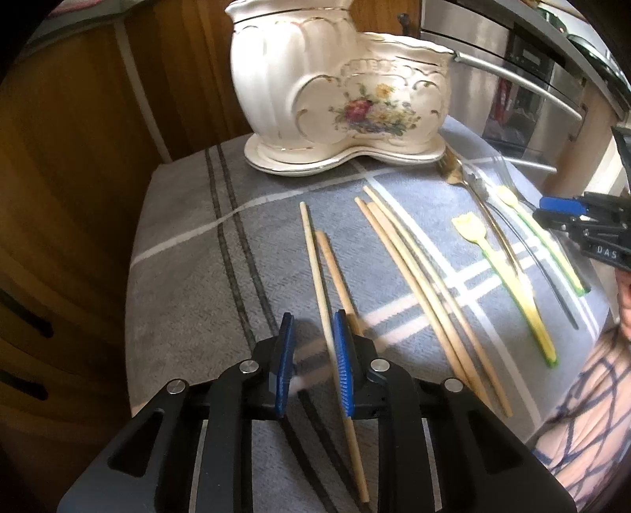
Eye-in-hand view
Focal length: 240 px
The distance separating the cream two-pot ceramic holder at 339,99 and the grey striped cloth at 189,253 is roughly 150 mm.
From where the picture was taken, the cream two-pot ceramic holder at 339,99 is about 134 mm away.
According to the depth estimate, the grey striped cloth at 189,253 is 162 mm from the camera.
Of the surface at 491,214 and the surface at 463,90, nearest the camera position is the surface at 491,214.
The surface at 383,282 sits 144 mm from the camera.
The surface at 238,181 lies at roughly 202 mm from the camera.
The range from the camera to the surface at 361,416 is 65 mm.
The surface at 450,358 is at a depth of 113 mm.
